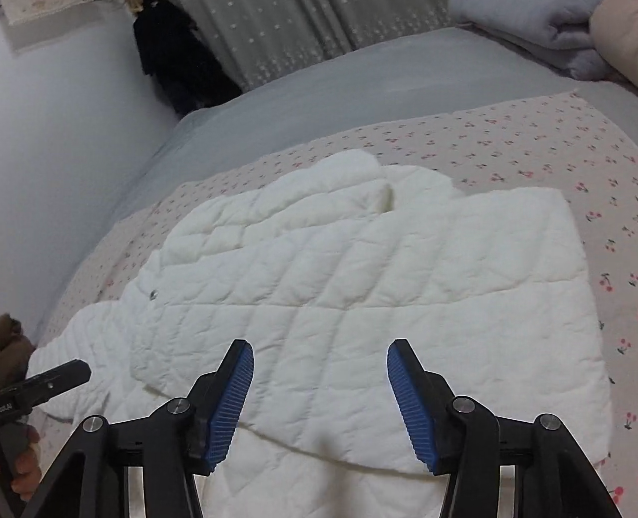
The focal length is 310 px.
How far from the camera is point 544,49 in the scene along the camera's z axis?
0.39 meters

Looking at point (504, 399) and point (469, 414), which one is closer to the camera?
point (469, 414)

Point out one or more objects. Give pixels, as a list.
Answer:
- white wall (19, 141)

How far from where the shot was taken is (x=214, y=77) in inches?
74.10

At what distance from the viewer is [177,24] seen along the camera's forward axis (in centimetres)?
155.9

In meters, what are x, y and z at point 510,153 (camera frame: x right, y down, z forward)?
(0.207, -0.117, 0.278)

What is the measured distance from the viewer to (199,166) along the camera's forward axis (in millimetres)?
700

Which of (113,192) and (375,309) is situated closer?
(375,309)

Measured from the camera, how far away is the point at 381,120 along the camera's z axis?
0.46m

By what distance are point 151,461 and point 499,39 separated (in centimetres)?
104.2

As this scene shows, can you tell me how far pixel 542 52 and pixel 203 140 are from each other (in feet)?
3.18

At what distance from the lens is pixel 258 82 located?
6.650 feet

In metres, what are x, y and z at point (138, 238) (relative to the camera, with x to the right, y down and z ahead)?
(-0.361, -0.043, 0.547)

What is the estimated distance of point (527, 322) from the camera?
13.8cm

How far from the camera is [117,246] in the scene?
23.08 inches

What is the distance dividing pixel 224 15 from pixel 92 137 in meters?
1.24

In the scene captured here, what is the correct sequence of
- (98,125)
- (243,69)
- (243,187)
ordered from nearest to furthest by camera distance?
(243,187)
(98,125)
(243,69)

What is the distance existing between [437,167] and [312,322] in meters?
0.22
